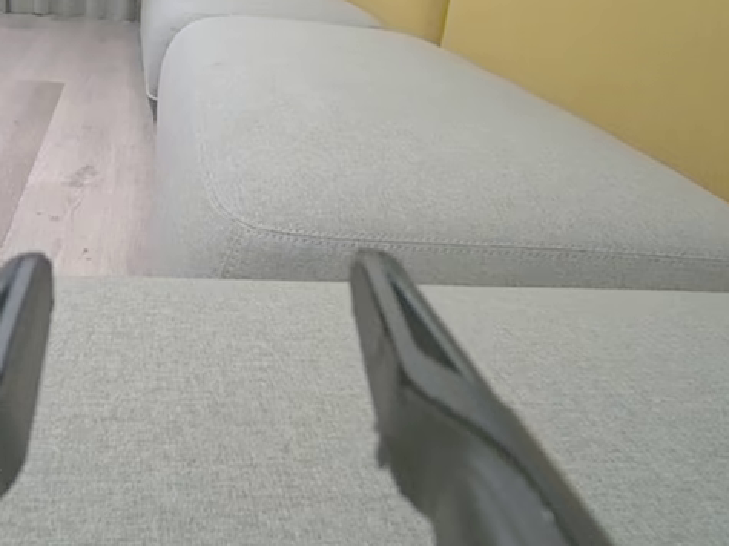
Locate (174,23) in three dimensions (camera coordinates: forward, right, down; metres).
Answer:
(1.682, -0.439, -0.586)

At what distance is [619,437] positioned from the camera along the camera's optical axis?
338 millimetres

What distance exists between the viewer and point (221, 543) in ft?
0.79

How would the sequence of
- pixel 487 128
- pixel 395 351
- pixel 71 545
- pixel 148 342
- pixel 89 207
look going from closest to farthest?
1. pixel 395 351
2. pixel 71 545
3. pixel 148 342
4. pixel 487 128
5. pixel 89 207

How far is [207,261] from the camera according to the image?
0.62m

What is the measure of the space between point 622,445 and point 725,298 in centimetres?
26.2

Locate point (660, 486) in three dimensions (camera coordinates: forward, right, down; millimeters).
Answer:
(313, 107, 79)

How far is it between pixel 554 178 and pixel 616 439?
1.469 ft

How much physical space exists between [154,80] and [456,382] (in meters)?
1.84

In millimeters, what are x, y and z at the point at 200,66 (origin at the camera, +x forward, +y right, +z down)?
(1091, -243, -311)

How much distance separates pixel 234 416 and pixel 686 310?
31.5 cm

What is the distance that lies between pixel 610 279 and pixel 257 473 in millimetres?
479

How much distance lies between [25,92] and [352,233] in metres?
1.75

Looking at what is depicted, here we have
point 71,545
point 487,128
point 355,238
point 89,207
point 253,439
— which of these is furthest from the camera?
point 89,207

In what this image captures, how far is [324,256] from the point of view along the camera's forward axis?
61.1 cm

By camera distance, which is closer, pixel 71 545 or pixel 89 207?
pixel 71 545

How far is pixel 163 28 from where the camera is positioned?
5.769 feet

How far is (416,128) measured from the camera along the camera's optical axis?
81.5 cm

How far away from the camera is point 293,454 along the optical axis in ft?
0.95

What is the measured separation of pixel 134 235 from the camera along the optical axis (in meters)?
1.30

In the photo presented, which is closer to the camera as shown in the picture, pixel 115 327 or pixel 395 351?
pixel 395 351

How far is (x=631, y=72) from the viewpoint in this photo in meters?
1.09

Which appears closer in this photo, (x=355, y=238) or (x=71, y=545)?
(x=71, y=545)
